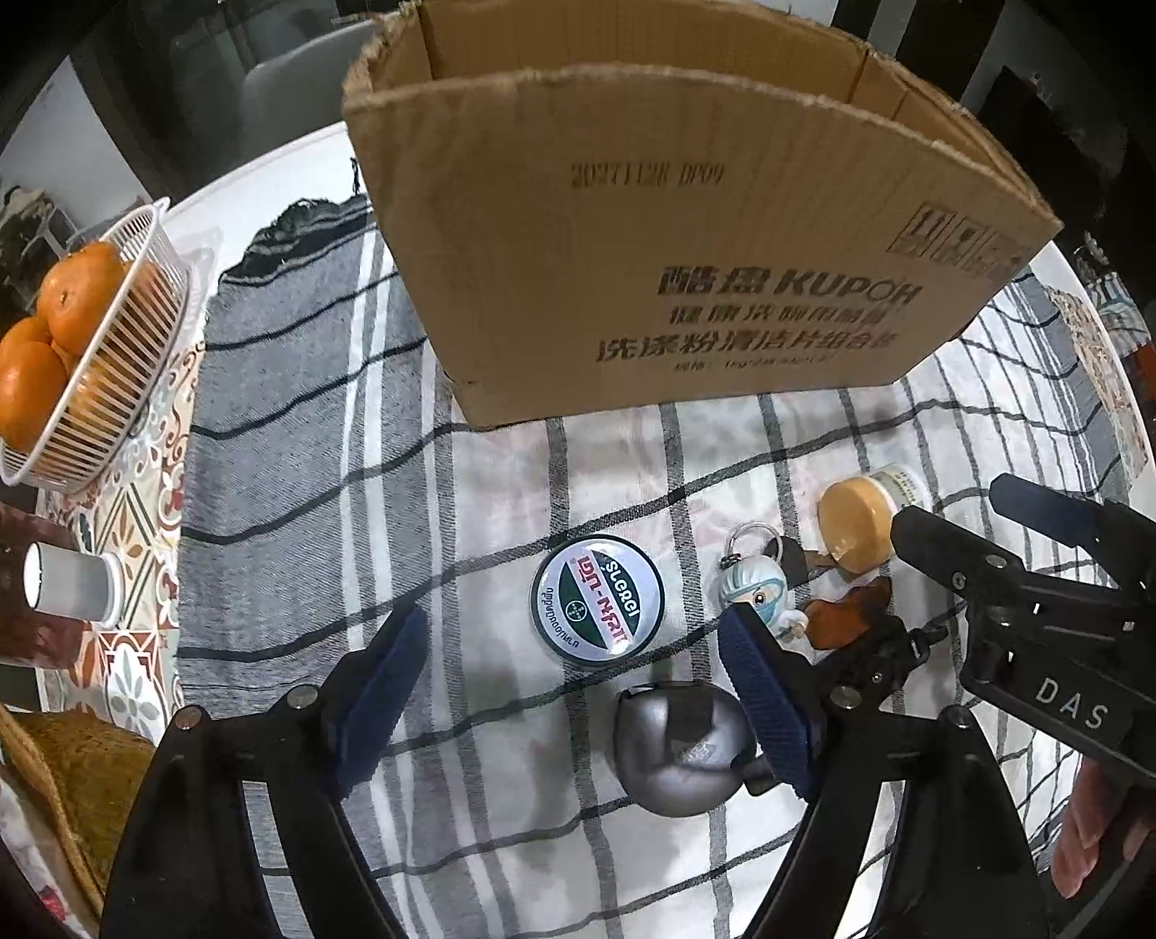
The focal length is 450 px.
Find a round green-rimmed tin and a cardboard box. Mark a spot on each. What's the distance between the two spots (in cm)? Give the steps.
Round green-rimmed tin: pixel (596, 594), depth ~ 15.3 cm
Cardboard box: pixel (623, 204), depth ~ 8.0 cm
Offset in the image plane ~ 9.7 cm
Depth offset = 15.3 - 8.0 = 7.3 cm
Total distance = sqrt(offset in the image plane**2 + depth offset**2) = sqrt(9.7**2 + 7.3**2) = 12.1 cm
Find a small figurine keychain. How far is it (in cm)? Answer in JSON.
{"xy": [752, 578], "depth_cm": 14.9}
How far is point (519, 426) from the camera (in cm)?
18.9
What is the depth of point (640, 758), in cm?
13.1
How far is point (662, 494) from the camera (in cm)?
18.3
